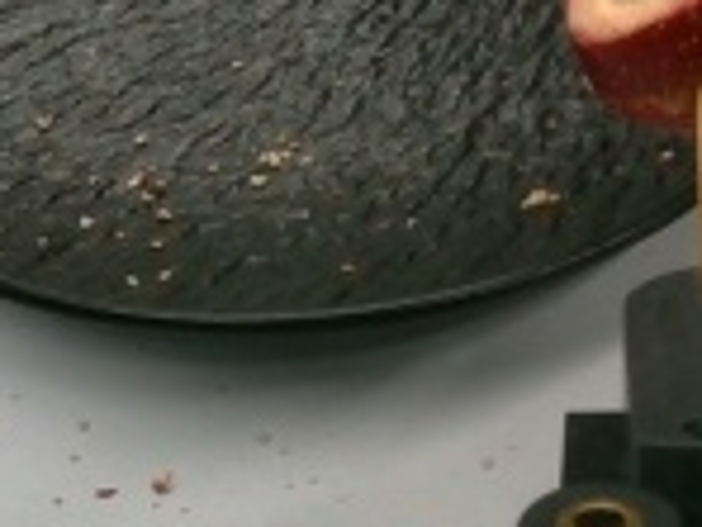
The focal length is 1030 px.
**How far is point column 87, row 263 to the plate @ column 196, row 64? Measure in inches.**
3in

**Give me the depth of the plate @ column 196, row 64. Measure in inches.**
10in

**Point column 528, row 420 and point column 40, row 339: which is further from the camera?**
point column 40, row 339

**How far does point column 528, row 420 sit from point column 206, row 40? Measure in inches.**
5in

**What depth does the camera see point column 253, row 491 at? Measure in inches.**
7in

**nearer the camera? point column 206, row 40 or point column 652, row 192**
point column 652, row 192

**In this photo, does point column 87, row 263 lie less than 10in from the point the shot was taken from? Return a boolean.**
true

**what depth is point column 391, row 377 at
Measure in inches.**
7in

